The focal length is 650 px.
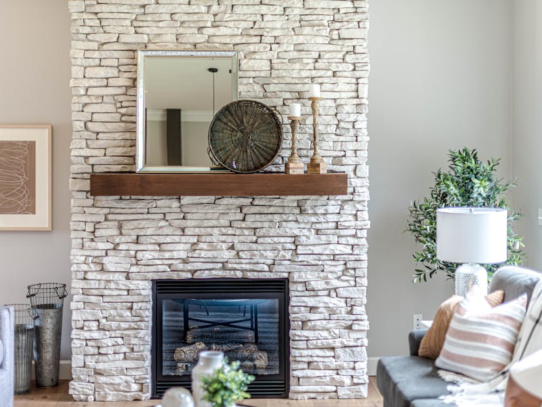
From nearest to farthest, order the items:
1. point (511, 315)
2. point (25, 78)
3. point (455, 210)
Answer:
point (511, 315) → point (455, 210) → point (25, 78)

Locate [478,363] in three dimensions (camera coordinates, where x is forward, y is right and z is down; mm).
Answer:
(2758, 887, 683)

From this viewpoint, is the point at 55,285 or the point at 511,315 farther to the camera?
the point at 55,285

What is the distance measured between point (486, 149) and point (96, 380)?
2.91 metres

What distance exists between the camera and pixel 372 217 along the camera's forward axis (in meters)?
4.31

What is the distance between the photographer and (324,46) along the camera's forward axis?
3.83 meters

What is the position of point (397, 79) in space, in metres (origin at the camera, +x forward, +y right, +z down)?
(4.31, 0.84, -0.83)

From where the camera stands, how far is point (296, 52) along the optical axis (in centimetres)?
382

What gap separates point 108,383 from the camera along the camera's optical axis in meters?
3.82

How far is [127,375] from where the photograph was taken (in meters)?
3.83

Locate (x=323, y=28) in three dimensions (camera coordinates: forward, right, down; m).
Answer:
(3.82, 0.31, -1.04)

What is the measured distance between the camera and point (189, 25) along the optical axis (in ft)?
12.4

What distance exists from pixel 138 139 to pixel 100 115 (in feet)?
0.96

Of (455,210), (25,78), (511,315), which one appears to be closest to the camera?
(511,315)

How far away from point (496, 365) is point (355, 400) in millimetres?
1308

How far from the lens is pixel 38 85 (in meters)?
4.20

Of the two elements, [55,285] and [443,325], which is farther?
[55,285]

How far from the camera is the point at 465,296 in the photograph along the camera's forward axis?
3132 millimetres

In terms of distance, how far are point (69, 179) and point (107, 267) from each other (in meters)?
0.78

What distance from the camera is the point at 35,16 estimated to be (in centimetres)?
419

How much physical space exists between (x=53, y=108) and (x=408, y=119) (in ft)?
7.71

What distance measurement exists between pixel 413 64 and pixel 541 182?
3.68 feet

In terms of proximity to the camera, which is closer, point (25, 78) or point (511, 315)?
point (511, 315)
